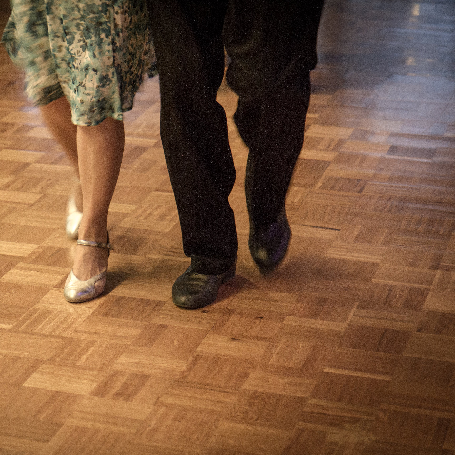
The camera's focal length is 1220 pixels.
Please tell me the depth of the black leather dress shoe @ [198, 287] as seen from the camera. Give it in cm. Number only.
292.5
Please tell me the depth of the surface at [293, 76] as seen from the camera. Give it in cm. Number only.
283.4
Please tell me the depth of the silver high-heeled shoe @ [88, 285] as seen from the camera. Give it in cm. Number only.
296.8
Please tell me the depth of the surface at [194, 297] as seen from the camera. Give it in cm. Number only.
290.8
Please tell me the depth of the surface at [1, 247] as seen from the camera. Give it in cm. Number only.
323.9
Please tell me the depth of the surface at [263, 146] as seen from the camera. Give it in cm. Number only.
289.7
